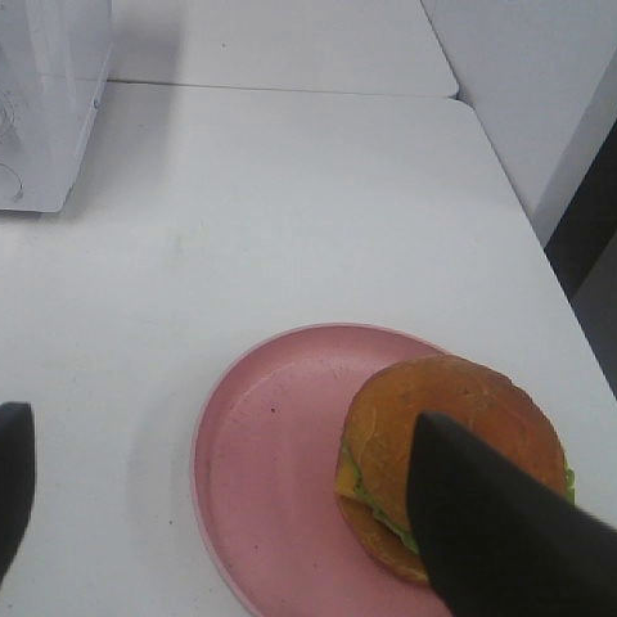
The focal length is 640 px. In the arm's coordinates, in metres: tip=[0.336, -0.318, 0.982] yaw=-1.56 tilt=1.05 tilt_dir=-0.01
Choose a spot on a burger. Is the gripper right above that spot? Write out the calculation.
Burger: at (459, 396)
Where the gripper would land: below the picture
Offset right in the picture ≈ 0.117 m
Offset up in the picture ≈ 0.097 m
Picture right, in the arm's axes = (cos(yaw), sin(yaw)) = (cos(-1.56), sin(-1.56)) = (0.011, -1.000)
Picture up, in the arm's axes = (-sin(yaw), cos(yaw)) = (1.000, 0.011)
Move = offset right × picture right + offset up × picture up = 0.117 × (0.011, -1.000) + 0.097 × (1.000, 0.011) = (0.098, -0.116) m
Goal = tip + move = (0.336, -0.318) + (0.098, -0.116) = (0.434, -0.434) m
Length of the move = √(0.098² + (-0.116)²) = 0.152 m
Lined up (within 0.02 m)? 0.152 ≥ 0.02, so no
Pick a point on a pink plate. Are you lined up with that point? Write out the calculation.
Pink plate: at (262, 469)
Where the gripper would land: below the picture
Offset right in the picture ≈ 0.035 m
Offset up in the picture ≈ 0.099 m
Picture right, in the arm's axes = (cos(yaw), sin(yaw)) = (cos(-1.56), sin(-1.56)) = (0.011, -1.000)
Picture up, in the arm's axes = (-sin(yaw), cos(yaw)) = (1.000, 0.011)
Move = offset right × picture right + offset up × picture up = 0.035 × (0.011, -1.000) + 0.099 × (1.000, 0.011) = (0.099, -0.034) m
Goal = tip + move = (0.336, -0.318) + (0.099, -0.034) = (0.435, -0.352) m
Length of the move = √(0.099² + (-0.034)²) = 0.105 m
Lined up (within 0.02 m)? 0.105 ≥ 0.02, so no
